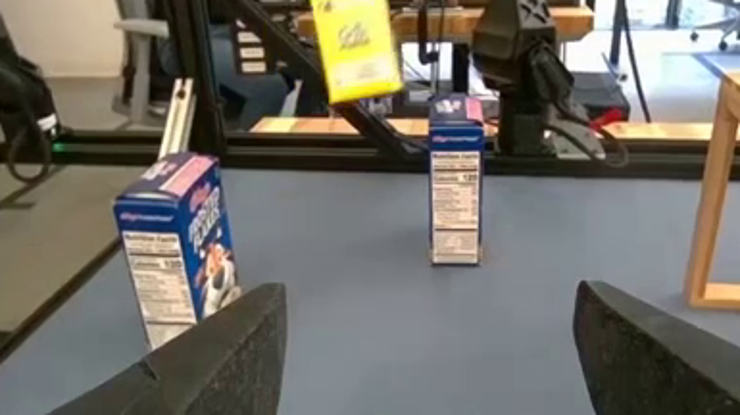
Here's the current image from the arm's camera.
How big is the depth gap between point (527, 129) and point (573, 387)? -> Point (527, 129) is farther by 28.3 cm.
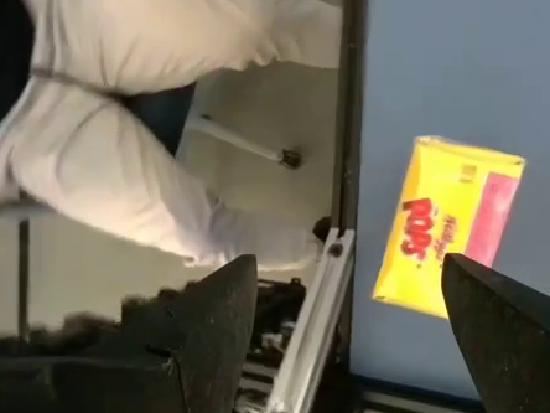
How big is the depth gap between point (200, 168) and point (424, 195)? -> Point (200, 168) is farther by 118.5 cm.
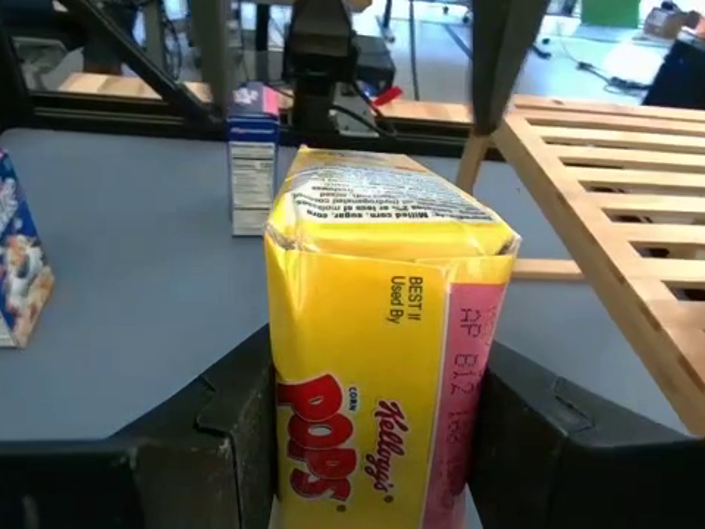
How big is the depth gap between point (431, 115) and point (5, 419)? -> Point (431, 115) is farther by 40.4 cm.
